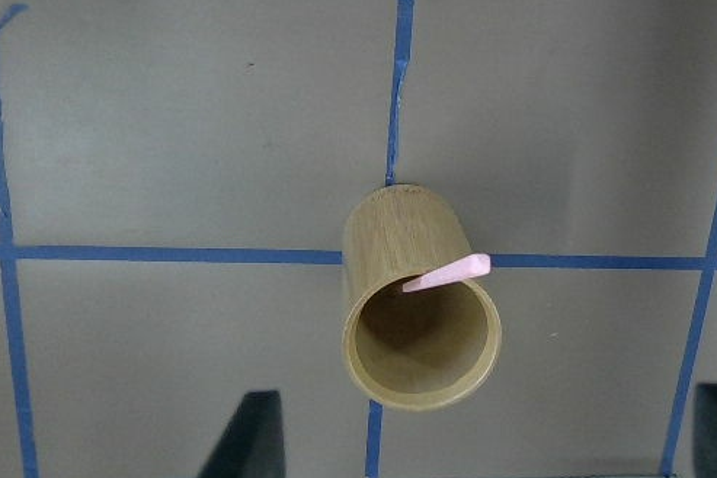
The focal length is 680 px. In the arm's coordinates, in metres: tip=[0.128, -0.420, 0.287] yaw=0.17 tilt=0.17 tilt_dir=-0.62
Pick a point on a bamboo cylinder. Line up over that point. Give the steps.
Bamboo cylinder: at (418, 317)
Spot straight below the gripper: (400, 146)
Error right in the picture ≈ 0.006 m
Error up in the picture ≈ -0.105 m
Picture right, in the arm's axes = (cos(yaw), sin(yaw)) = (cos(0.17), sin(0.17)) = (0.986, 0.169)
Picture up, in the arm's axes = (-sin(yaw), cos(yaw)) = (-0.169, 0.986)
Move = error right * picture right + error up * picture up = 0.006 * (0.986, 0.169) + (-0.105) * (-0.169, 0.986) = (0.024, -0.103) m
New position = tip + move = (0.128, -0.420) + (0.024, -0.103) = (0.152, -0.523) m
Length of the move = sqrt(0.024^2 + (-0.103)^2) = 0.106 m
Already lined up (within 0.02 m)? 0.106 >= 0.02, so no
